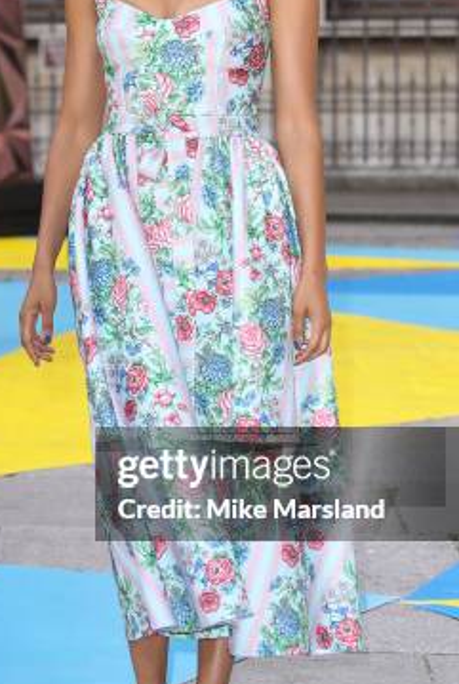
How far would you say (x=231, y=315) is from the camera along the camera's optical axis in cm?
406

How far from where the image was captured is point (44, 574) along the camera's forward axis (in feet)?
19.4

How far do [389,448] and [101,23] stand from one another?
4.18 m

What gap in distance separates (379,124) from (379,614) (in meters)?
17.6

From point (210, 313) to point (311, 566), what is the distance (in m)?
0.47

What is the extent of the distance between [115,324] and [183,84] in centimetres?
43

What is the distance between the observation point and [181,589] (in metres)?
4.05

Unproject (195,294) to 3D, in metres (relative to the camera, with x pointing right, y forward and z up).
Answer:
(-0.06, 4.07, 0.08)

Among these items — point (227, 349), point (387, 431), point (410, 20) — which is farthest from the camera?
point (410, 20)

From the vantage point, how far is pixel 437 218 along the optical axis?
1903 cm

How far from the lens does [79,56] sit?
4267mm

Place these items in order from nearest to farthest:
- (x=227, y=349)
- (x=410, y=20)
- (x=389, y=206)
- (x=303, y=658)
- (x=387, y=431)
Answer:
(x=227, y=349)
(x=303, y=658)
(x=387, y=431)
(x=389, y=206)
(x=410, y=20)

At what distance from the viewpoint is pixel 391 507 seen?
680cm

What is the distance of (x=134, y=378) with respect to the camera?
13.3 ft

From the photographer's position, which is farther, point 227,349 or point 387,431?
point 387,431

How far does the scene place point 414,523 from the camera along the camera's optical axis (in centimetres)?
669

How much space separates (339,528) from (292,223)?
525mm

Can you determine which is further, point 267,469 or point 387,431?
point 387,431

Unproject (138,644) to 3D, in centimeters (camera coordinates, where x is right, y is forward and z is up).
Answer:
(-16, 411, -51)

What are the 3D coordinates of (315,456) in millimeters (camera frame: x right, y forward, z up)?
(146, 4118, -194)

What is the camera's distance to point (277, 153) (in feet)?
13.6

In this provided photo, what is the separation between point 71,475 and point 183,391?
3.32 metres
